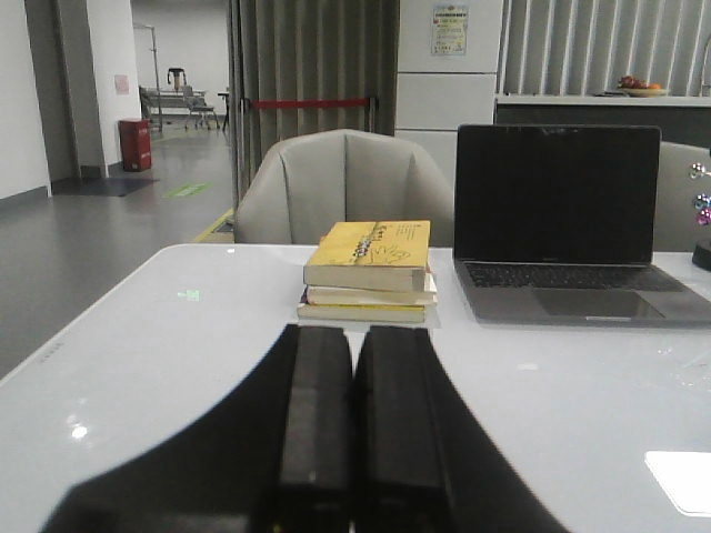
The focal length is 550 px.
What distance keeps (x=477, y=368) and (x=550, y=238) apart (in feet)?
1.09

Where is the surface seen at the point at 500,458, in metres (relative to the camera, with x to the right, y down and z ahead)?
(0.020, 0.030, 0.078)

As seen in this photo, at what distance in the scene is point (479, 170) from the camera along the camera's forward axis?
0.77m

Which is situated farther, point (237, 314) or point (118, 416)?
point (237, 314)

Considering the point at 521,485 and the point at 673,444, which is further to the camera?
the point at 673,444

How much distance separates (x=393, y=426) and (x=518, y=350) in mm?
525

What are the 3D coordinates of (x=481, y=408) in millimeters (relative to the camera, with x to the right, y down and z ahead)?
(108, 141, 474)

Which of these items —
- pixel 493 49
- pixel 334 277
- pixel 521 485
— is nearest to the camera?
pixel 521 485

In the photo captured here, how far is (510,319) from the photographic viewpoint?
635 mm

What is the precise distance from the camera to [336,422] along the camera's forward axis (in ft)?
0.28

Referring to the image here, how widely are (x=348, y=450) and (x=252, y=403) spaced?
1.7cm

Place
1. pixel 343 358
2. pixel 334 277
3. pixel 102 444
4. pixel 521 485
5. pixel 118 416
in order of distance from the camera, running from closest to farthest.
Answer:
pixel 521 485 < pixel 343 358 < pixel 102 444 < pixel 118 416 < pixel 334 277

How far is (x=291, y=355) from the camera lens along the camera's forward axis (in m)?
0.10

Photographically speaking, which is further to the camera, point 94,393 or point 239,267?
point 239,267

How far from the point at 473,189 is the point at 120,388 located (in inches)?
20.29

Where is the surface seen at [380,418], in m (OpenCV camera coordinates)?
(0.004, 0.026, 0.083)

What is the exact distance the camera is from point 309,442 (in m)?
0.08

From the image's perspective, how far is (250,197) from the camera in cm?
98.8

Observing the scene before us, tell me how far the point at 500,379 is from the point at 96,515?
0.50 m

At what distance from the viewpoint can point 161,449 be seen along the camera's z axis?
73 mm

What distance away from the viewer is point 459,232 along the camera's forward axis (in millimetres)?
790

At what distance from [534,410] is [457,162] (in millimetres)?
396

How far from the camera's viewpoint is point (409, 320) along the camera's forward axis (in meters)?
0.63
